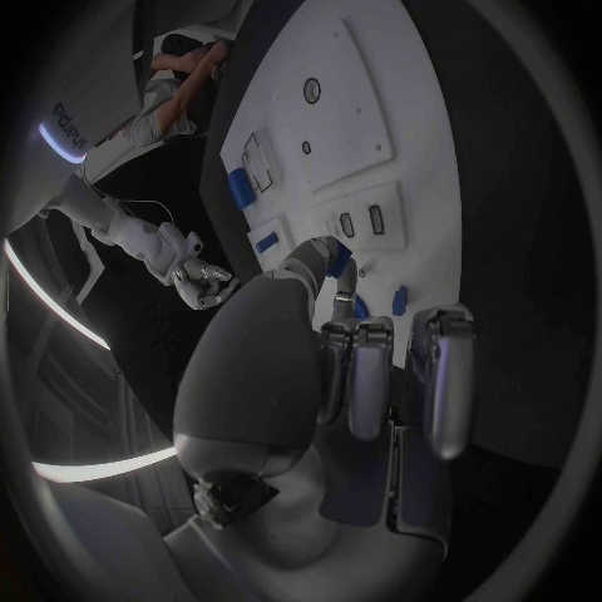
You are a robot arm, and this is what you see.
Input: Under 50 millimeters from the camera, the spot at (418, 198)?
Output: No
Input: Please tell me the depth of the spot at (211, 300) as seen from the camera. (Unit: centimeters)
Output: Roughly 36 centimeters
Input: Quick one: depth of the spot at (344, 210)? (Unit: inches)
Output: Roughly 7 inches
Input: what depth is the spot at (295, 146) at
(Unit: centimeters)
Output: Roughly 17 centimeters
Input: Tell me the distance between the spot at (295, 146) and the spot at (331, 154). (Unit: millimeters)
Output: Roughly 53 millimeters
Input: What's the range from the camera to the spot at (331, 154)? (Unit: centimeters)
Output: Roughly 15 centimeters
